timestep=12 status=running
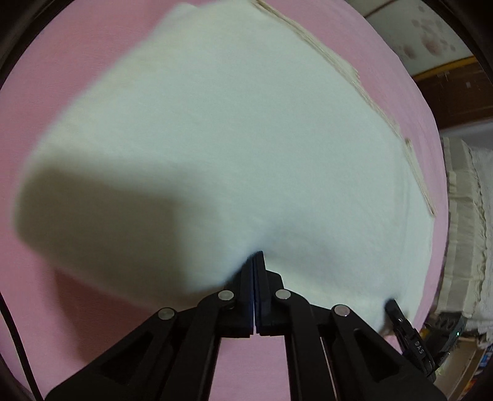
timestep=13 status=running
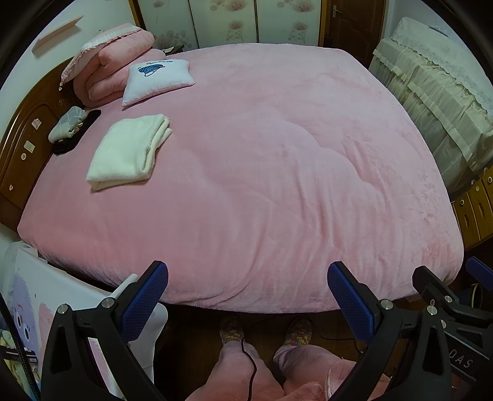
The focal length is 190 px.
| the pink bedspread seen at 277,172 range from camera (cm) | 47.0 |
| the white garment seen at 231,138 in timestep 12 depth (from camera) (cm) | 12.2 |
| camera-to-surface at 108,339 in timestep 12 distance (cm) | 8.2 |
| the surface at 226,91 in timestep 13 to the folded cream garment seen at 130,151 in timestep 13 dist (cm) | 47.5 |
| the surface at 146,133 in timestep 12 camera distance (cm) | 10.0 |
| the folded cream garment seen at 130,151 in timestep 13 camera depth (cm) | 48.7 |
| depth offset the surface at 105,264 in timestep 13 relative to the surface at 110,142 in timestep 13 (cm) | -11.1 |
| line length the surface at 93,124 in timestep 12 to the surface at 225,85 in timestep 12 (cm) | 9.9 |
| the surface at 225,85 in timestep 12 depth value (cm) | 12.1 |
